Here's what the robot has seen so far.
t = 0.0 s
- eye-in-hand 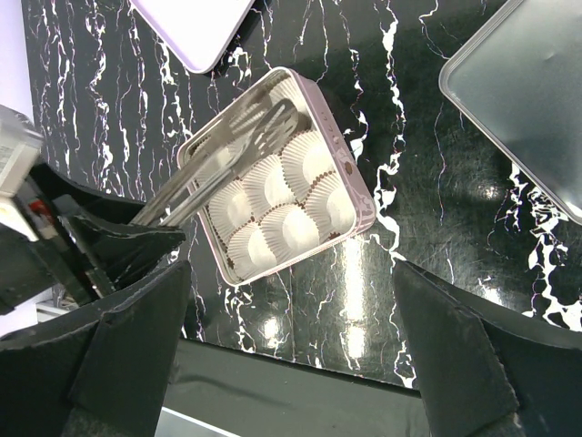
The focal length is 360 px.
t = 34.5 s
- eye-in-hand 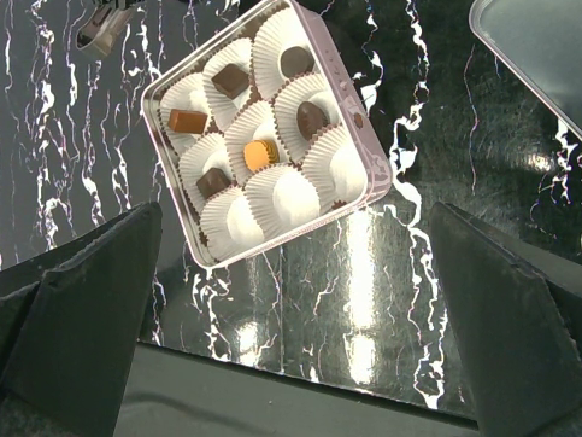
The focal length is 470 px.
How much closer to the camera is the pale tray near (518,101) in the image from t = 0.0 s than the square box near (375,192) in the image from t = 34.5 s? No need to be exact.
7 cm
